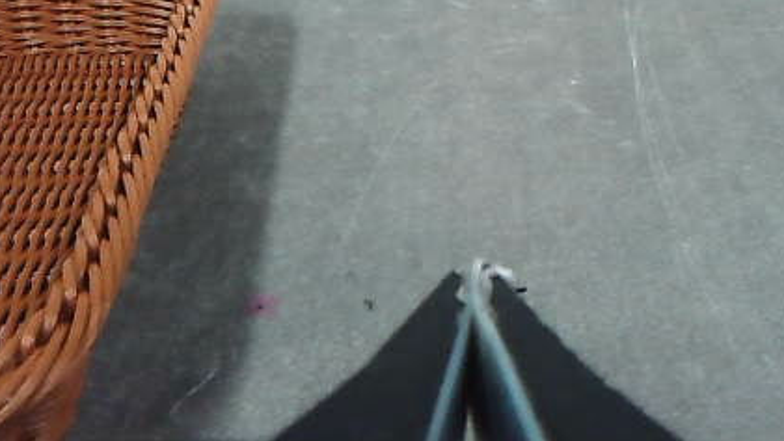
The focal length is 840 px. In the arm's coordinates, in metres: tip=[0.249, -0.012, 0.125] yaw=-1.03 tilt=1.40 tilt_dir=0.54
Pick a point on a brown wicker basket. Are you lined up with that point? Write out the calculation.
Brown wicker basket: at (34, 54)
Spot straight below the gripper: below the picture
Error right in the picture ≈ -0.214 m
Error up in the picture ≈ 0.265 m
Picture right, in the arm's axes = (cos(yaw), sin(yaw)) = (cos(-1.03), sin(-1.03)) = (0.515, -0.857)
Picture up, in the arm's axes = (-sin(yaw), cos(yaw)) = (0.857, 0.515)
Move = error right × picture right + error up × picture up = -0.214 × (0.515, -0.857) + 0.265 × (0.857, 0.515) = (0.117, 0.320) m
Target = tip + move = (0.249, -0.012) + (0.117, 0.320) = (0.366, 0.308) m
Length of the move = √(0.117² + 0.320²) = 0.341 m
Lined up (within 0.02 m)? 0.341 ≥ 0.02, so no
